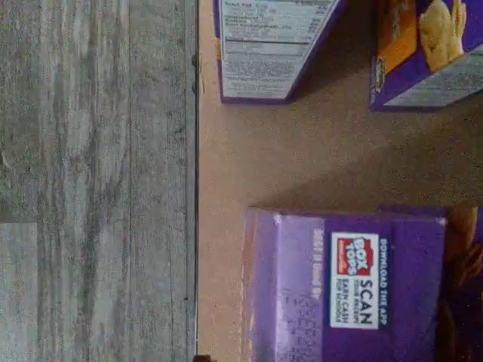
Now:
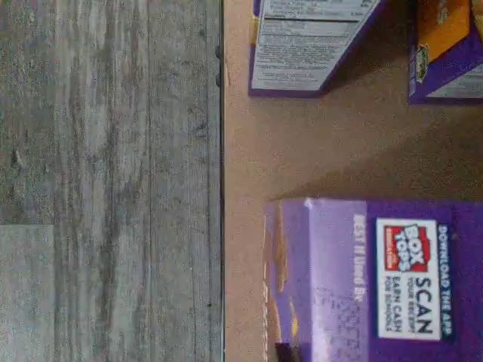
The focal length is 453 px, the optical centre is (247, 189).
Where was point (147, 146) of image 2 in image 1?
[128, 148]
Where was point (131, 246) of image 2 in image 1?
[112, 243]
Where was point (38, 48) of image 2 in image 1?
[24, 54]
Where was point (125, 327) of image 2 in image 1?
[105, 320]
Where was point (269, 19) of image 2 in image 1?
[229, 41]
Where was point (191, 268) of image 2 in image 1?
[168, 264]
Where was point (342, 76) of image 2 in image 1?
[308, 86]
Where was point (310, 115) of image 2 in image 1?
[279, 121]
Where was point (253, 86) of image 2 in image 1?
[224, 94]
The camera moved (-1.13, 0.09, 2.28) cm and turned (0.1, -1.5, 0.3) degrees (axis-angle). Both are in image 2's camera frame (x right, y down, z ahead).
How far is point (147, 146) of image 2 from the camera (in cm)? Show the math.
In image 1: (128, 148)
Lens distortion: small
Corrected for the turn = (128, 148) rotated by (-0.1, 1.5, -0.3) degrees = (140, 150)
Parallax in x = 140 - 147 = -7 px, too small to triangulate
Estimated depth: about 37.2 cm
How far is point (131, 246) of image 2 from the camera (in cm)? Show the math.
In image 1: (112, 243)
Lens distortion: small
Corrected for the turn = (112, 243) rotated by (-0.1, 1.5, -0.3) degrees = (125, 244)
Parallax in x = 125 - 131 = -6 px, too small to triangulate
Estimated depth: about 36.9 cm
